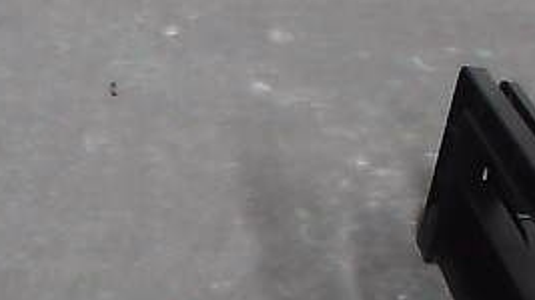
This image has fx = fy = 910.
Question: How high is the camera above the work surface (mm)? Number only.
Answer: 210

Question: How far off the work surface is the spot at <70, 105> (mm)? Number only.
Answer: 0

